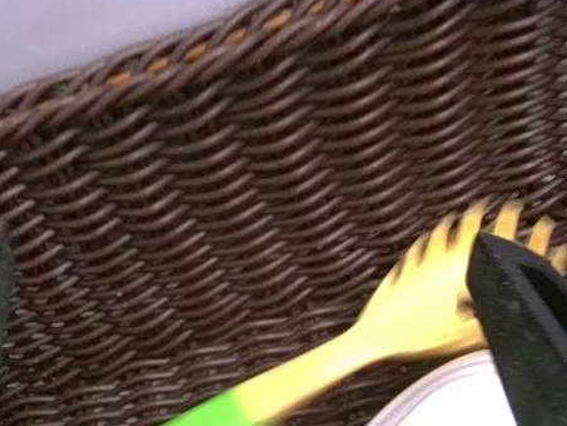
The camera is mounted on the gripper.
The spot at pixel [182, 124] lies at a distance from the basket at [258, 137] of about 0.022 m.
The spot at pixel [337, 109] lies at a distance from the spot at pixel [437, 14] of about 0.034 m.
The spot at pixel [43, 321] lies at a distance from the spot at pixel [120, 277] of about 0.031 m.
